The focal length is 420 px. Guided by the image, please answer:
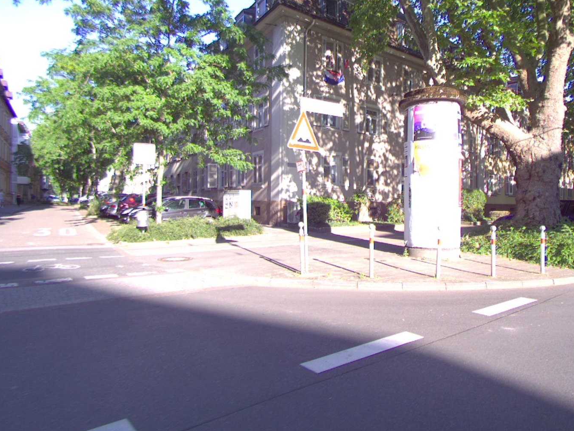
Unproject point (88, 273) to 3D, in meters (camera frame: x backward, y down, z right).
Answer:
(-7.73, 0.97, -3.46)

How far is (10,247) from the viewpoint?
12794mm

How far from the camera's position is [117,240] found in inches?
564

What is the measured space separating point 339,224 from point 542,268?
10.2 metres

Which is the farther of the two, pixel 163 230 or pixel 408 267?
pixel 163 230

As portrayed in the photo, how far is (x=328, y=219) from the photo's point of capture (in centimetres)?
1844

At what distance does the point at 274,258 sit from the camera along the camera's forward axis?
9819 millimetres

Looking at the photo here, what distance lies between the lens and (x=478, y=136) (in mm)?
31321

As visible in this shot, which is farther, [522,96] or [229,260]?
[522,96]

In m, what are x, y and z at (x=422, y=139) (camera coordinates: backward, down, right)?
(-10.21, -1.80, 3.34)

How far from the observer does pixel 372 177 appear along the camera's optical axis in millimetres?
24187

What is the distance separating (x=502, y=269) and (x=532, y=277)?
926mm

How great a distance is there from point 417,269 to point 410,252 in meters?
2.21

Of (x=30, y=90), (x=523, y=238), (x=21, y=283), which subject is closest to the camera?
(x=21, y=283)

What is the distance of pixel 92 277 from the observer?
7350mm

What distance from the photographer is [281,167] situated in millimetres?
20671

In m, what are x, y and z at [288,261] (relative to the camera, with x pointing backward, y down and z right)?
(-9.43, 0.98, 0.05)

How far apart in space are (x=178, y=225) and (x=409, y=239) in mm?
8669

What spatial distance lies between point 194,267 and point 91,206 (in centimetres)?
2549

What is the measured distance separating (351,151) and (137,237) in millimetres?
13253

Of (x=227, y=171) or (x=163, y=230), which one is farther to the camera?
(x=227, y=171)

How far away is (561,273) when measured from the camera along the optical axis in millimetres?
8123

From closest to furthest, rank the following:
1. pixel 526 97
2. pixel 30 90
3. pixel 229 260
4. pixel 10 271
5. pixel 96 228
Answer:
pixel 10 271 → pixel 229 260 → pixel 526 97 → pixel 96 228 → pixel 30 90
